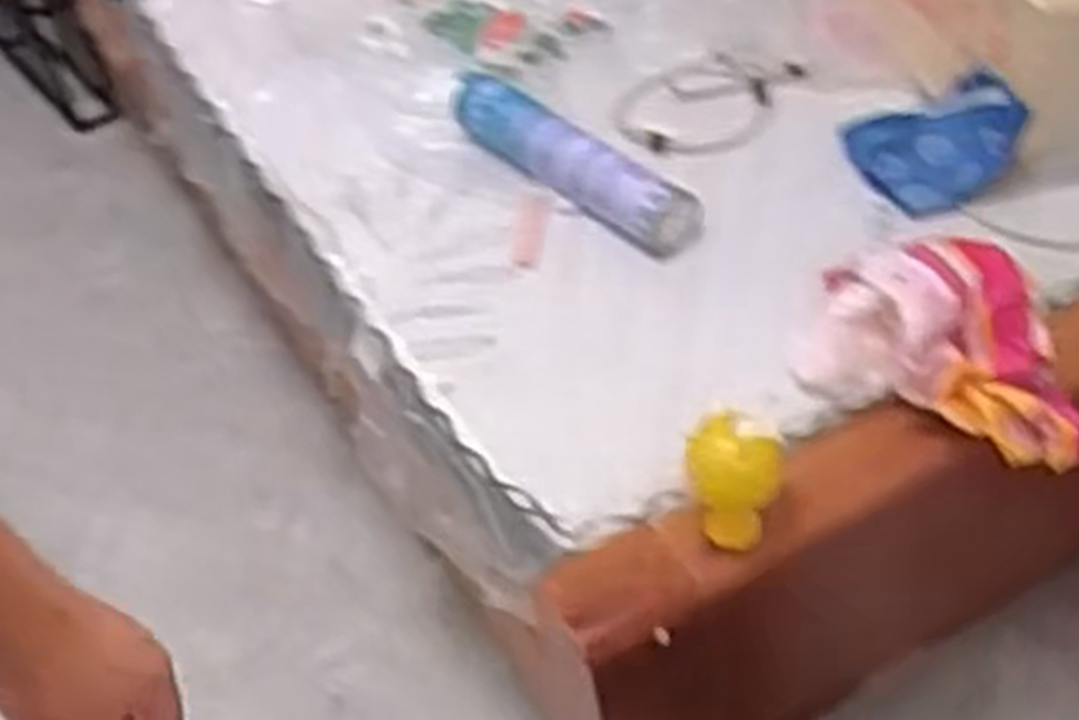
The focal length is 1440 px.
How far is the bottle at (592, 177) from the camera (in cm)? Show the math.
Opposite edges: (454, 92), (694, 240)
Physical span ≈ 29.3 cm
Apparent span = √((694 - 454)² + (240 - 92)²) = 282 px
Depth = focal length · physical span / apparent span = 1440 · 29.3 / 282 = 149.6 cm
